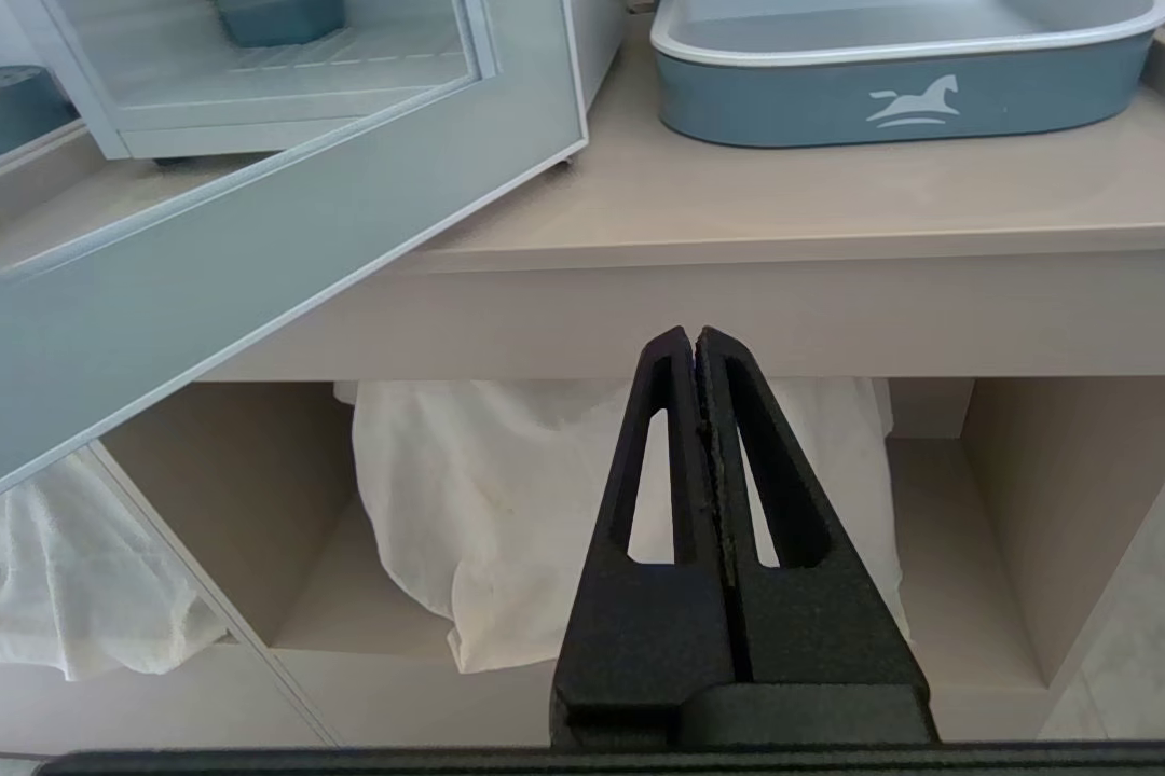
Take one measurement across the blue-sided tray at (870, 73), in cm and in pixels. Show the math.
Real size ≈ 31.1 cm
Edge pixels: (659, 73), (1140, 73)
Size in pixels = 1140 - 659 = 481 px
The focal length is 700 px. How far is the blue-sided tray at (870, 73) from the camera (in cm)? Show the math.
Depth = focal length · real size / size in pixels = 700 · 31.1 / 481 = 45.3 cm
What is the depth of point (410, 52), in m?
0.545
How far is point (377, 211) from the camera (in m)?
0.348
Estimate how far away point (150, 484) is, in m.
0.623
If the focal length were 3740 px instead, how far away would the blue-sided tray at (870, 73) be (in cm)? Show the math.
Depth = focal length · real size / size in pixels = 3740 · 31.1 / 481 = 241.8 cm
